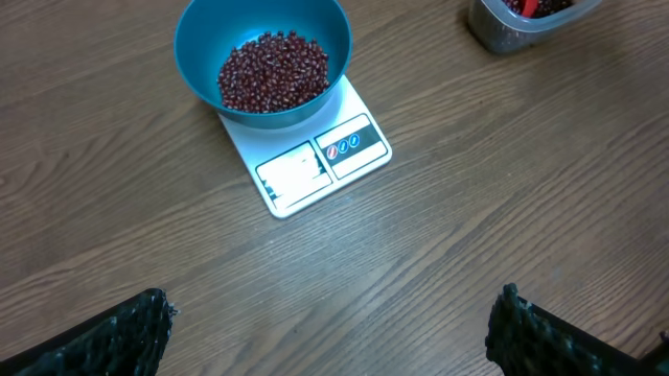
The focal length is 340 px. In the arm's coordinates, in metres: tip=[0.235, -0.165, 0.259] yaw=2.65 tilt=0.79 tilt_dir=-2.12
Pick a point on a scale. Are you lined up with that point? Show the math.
Scale: at (305, 158)
Going straight down, the gripper lands at: (319, 305)
Gap right in the picture ≈ -0.019 m
Gap up in the picture ≈ 0.153 m
Picture right, in the arm's axes = (cos(yaw), sin(yaw)) = (cos(2.65), sin(2.65)) = (-0.882, 0.472)
Picture up, in the arm's axes = (-sin(yaw), cos(yaw)) = (-0.472, -0.882)
Move = gap right · picture right + gap up · picture up = -0.019 · (-0.882, 0.472) + 0.153 · (-0.472, -0.882) = (-0.055, -0.144) m
Goal = tip + move = (0.235, -0.165) + (-0.055, -0.144) = (0.180, -0.309) m
Length of the move = √((-0.055)² + (-0.144)²) = 0.154 m
Lined up (within 0.02 m)? 0.154 ≥ 0.02, so no
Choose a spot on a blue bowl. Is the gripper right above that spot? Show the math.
Blue bowl: at (222, 24)
Going straight down, the gripper lands at: (319, 305)
Gap right in the picture ≈ -0.112 m
Gap up in the picture ≈ 0.286 m
Picture right, in the arm's axes = (cos(yaw), sin(yaw)) = (cos(2.65), sin(2.65)) = (-0.882, 0.472)
Picture up, in the arm's axes = (-sin(yaw), cos(yaw)) = (-0.472, -0.882)
Move = gap right · picture right + gap up · picture up = -0.112 · (-0.882, 0.472) + 0.286 · (-0.472, -0.882) = (-0.036, -0.305) m
Goal = tip + move = (0.235, -0.165) + (-0.036, -0.305) = (0.199, -0.470) m
Length of the move = √((-0.036)² + (-0.305)²) = 0.307 m
Lined up (within 0.02 m)? 0.307 ≥ 0.02, so no
